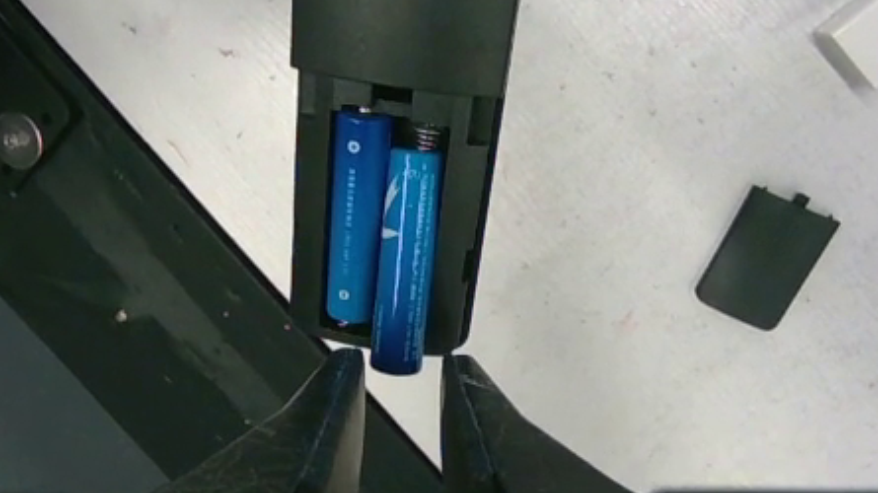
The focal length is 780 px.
Query: Along the gripper's pointing direction, would the blue battery at (364, 135) lie beyond a 0.44 in advance?
A: Yes
B: No
Result: A
Query: So if I just push forward from here, do I pass within 2 in of the blue battery at (364, 135)?
A: Yes
B: No
Result: A
